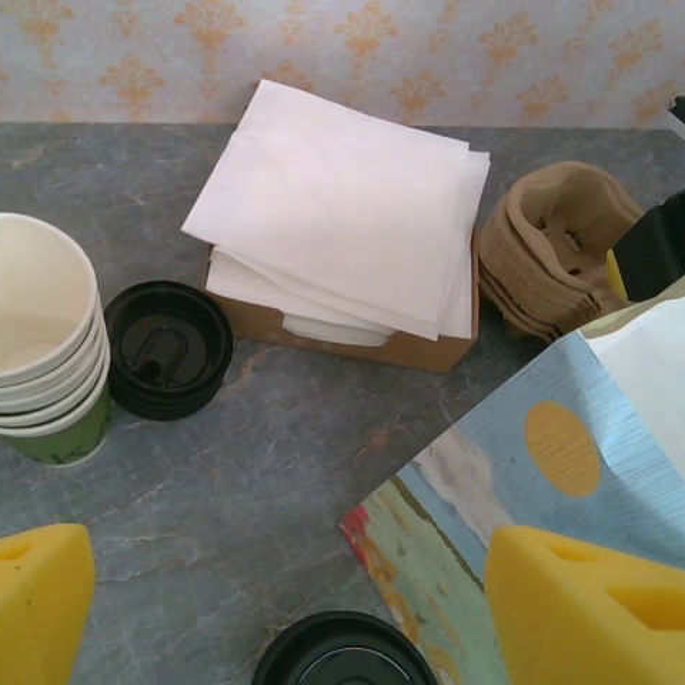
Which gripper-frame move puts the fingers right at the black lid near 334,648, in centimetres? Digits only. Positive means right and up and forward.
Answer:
[2.1, -15.3, 9.2]
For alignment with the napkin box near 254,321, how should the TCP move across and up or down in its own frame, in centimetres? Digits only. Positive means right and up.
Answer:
[-2.6, -9.6]
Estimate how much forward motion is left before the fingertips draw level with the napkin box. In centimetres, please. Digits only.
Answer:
31.6
